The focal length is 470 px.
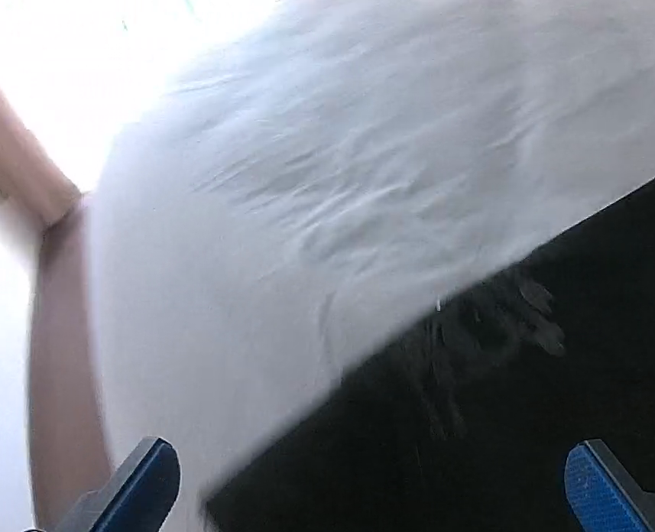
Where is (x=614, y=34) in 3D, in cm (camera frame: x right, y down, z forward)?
(42.7, -37.2, 56.9)

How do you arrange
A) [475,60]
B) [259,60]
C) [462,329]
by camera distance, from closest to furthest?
[462,329]
[475,60]
[259,60]

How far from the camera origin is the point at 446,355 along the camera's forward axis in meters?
0.295

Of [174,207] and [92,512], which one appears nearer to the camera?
[92,512]

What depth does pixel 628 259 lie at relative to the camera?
300 millimetres

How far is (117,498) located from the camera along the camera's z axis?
82 millimetres

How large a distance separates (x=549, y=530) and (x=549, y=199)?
0.284 m

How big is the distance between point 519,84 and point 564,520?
50.5cm

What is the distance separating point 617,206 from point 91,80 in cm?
243.0

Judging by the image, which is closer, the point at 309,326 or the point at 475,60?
the point at 309,326

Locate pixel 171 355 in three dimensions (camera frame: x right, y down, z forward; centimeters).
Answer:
(-14.5, 7.9, 41.7)

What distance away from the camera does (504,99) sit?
20.23 inches

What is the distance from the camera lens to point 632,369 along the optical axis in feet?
0.802

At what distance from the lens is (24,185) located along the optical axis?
198.1 centimetres

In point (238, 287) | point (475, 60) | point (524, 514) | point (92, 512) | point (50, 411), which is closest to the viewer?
point (92, 512)

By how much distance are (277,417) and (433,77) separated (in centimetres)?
49.5

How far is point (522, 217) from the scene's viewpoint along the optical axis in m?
0.379

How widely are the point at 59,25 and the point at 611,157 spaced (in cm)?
240.7

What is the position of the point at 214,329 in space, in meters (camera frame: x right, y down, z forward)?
(-0.103, 0.055, 0.417)

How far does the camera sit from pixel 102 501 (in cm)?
8.0

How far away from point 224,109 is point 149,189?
7.91 inches

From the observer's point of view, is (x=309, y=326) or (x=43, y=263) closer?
(x=309, y=326)

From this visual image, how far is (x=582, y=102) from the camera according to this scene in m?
0.469
